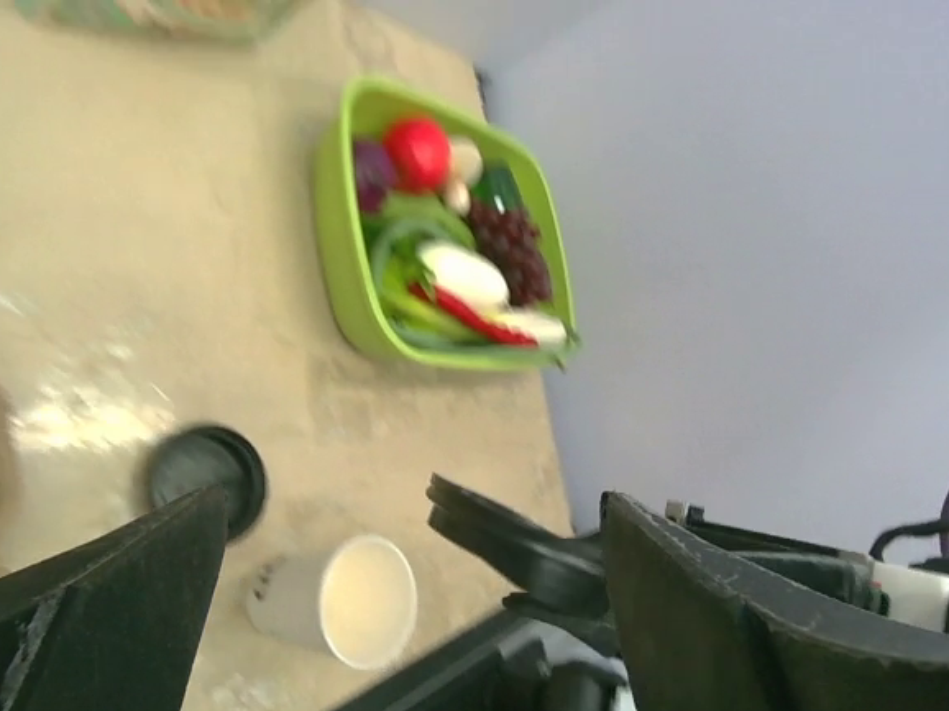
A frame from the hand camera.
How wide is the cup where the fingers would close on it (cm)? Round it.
8
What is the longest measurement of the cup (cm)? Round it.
12
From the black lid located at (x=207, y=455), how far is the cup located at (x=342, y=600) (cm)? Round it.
15
